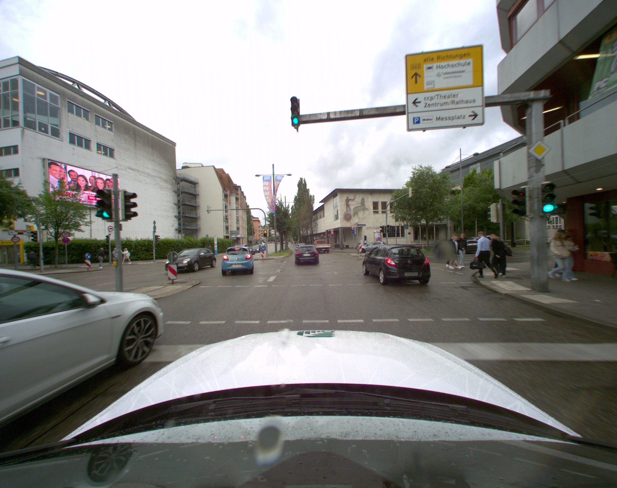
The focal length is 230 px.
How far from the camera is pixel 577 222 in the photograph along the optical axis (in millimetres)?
9226

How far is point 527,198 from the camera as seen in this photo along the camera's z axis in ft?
22.2

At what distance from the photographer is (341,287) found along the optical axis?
26.0 feet

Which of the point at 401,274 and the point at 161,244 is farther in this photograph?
the point at 161,244

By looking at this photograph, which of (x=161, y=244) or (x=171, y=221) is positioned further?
(x=171, y=221)

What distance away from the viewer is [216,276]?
11838mm

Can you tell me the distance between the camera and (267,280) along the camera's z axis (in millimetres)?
10124

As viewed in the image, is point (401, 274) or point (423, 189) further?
point (423, 189)

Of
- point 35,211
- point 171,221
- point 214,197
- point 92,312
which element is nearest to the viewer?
point 92,312

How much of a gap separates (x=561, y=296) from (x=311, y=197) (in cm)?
5936

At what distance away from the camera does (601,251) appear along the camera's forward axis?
8438mm

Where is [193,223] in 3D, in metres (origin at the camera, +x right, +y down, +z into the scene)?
(-30.93, -4.95, 59.73)

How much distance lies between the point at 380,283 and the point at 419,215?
20.3 metres

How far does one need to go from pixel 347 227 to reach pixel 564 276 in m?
33.7

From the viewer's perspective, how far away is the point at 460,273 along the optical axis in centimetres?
1062

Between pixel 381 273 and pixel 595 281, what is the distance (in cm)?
661

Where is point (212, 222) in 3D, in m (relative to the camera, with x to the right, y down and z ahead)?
(-25.77, -4.97, 59.18)

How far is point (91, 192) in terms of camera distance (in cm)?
3578

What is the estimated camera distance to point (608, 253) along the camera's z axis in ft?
25.5

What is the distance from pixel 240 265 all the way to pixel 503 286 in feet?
35.8

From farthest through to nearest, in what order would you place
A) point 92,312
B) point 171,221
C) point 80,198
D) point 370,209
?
point 171,221 > point 370,209 > point 80,198 > point 92,312

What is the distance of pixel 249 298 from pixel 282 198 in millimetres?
27845

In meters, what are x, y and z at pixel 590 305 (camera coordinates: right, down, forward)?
(5.98, 1.34, 4.98)
